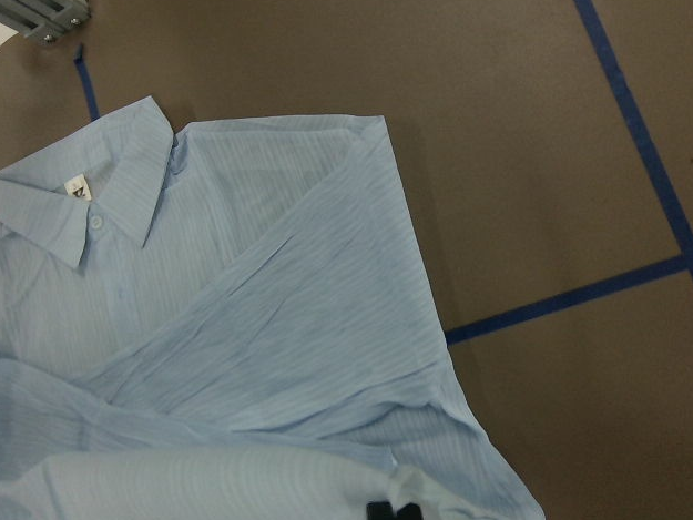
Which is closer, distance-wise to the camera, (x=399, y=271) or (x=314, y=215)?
(x=399, y=271)

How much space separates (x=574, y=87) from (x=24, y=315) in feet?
1.643

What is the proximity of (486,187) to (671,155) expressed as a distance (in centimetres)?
11.4

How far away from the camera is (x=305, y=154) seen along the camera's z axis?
0.396m

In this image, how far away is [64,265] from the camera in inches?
18.37

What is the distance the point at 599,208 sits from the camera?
331mm

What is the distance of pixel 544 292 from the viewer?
1.113 feet

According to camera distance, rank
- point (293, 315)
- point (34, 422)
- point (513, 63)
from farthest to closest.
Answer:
1. point (34, 422)
2. point (293, 315)
3. point (513, 63)

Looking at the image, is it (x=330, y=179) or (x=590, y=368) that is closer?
(x=590, y=368)

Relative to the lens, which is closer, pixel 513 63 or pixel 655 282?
pixel 655 282

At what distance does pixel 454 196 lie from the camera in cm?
36.1

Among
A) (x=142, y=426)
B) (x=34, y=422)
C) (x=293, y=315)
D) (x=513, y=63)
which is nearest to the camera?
(x=513, y=63)

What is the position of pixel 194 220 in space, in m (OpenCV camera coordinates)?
(-0.126, -0.033, 0.425)

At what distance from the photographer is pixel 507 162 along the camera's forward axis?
0.350m

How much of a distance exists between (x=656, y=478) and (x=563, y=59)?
0.275 m

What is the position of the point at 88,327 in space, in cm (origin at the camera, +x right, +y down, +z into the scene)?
(-22.8, 6.0, 45.5)

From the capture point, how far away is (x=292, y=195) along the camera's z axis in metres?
0.398

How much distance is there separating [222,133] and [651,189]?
12.46 inches

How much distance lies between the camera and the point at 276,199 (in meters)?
0.402

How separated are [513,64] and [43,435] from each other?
19.64 inches

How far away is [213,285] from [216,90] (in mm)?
162

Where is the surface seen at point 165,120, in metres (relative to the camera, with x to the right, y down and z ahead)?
(-0.152, -0.118, 0.432)

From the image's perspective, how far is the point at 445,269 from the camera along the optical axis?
0.360 m
